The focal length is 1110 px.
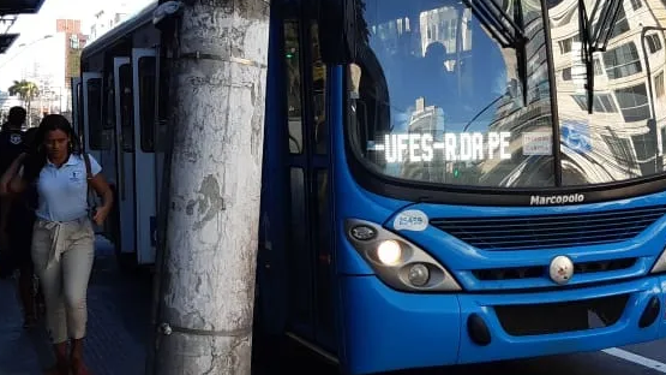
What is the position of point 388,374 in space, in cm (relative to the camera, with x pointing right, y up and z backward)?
(39, -130, -781)

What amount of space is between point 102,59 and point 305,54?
8636mm

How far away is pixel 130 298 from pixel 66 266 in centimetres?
416

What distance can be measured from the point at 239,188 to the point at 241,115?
0.31m

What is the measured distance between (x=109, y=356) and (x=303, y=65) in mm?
3038

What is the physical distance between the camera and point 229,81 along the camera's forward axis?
480 cm

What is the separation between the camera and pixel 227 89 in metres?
4.79

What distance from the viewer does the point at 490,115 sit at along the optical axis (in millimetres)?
6014

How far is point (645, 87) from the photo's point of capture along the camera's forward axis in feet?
20.7

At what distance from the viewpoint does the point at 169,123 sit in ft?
16.3

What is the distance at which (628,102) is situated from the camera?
6.26 m

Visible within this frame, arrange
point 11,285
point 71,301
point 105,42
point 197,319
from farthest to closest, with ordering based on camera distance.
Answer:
point 105,42 → point 11,285 → point 71,301 → point 197,319

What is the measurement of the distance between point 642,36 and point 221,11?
2.79 m

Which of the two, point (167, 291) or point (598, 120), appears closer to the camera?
point (167, 291)

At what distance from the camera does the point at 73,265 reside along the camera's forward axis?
280 inches

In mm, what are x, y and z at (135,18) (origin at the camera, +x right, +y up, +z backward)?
(-2184, 1865, -12232)

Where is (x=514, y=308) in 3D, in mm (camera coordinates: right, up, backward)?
(974, -646, -5946)

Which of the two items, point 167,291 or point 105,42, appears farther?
point 105,42

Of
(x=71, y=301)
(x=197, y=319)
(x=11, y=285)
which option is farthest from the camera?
(x=11, y=285)

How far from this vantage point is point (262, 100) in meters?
4.93

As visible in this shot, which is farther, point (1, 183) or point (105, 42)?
point (105, 42)

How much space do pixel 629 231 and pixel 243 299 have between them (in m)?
2.47

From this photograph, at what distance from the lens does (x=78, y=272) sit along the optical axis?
710 cm
